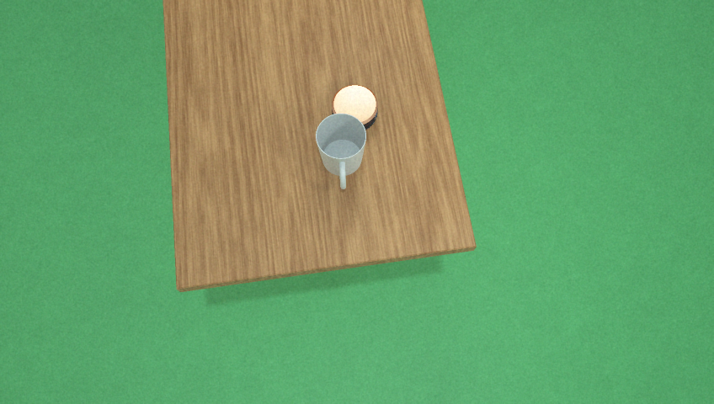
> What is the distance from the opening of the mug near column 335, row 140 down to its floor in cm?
8.8
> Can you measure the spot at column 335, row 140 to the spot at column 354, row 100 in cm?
7.9
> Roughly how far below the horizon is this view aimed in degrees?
70
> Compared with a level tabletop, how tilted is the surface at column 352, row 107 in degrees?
0
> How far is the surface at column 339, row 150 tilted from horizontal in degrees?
0
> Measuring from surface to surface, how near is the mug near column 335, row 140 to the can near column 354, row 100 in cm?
1.3
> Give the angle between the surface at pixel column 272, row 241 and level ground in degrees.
0
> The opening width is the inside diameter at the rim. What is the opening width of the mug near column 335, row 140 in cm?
8.3
